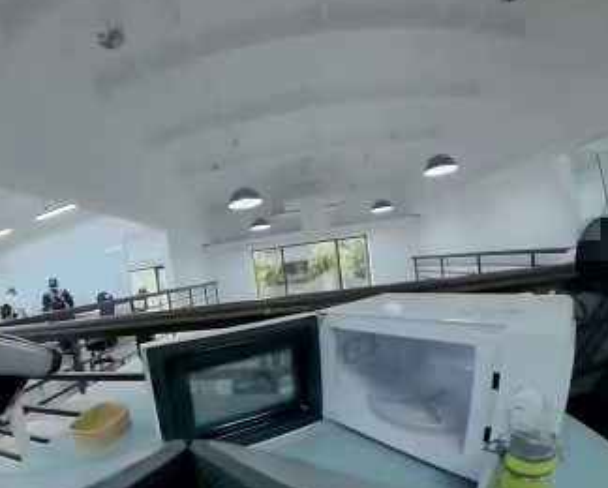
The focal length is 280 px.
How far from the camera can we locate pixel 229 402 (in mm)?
462

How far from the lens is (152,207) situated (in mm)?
4049

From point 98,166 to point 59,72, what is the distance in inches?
45.59

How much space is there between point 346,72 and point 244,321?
4.082 m

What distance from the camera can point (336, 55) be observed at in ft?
11.728

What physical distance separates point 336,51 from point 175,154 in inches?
111.80

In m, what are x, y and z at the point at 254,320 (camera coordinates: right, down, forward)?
(-0.145, 0.232, 0.850)

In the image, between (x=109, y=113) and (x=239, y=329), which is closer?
(x=239, y=329)

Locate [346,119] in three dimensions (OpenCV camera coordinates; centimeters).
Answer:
(76.7, -206.2, 491.9)

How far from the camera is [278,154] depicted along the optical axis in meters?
5.338

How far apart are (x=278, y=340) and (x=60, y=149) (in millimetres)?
3083

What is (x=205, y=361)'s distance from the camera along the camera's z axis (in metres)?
0.438

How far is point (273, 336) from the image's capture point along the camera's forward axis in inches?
20.40

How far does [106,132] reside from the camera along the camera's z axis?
115.03 inches

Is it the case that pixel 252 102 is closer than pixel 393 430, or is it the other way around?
pixel 393 430

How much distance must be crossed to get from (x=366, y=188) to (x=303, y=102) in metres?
3.079

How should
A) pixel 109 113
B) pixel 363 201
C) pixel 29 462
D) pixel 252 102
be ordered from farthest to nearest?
pixel 363 201 → pixel 252 102 → pixel 109 113 → pixel 29 462

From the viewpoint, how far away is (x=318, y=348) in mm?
569

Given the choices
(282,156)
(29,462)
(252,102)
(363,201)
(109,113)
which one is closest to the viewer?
(29,462)

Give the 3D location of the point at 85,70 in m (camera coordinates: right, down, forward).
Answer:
(-2.163, -2.082, 2.359)

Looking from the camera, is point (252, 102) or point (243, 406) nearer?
point (243, 406)

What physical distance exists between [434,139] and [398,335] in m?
6.312

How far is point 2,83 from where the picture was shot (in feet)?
4.648
